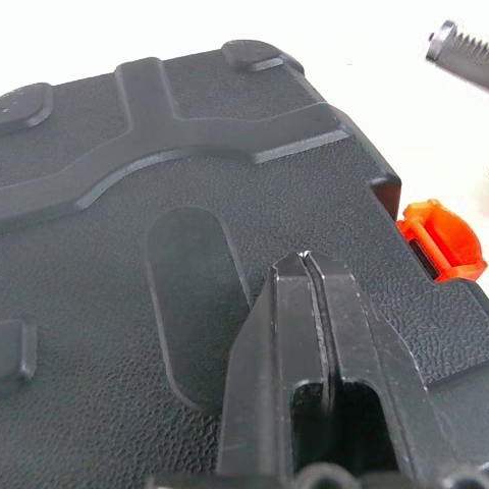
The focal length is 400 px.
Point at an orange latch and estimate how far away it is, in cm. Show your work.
Location: (441, 241)
Endpoints: (416, 203), (472, 280)
Span in pixels = sqrt((472 - 416)^2 + (280 - 203)^2) = 95 px
Real span: about 2.6 cm
Depth = focal length * real span / span in pixels = 400 * 2.6 / 95 = 10.9 cm
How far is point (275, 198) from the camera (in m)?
0.12
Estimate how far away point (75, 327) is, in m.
0.09
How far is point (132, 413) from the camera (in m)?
0.08
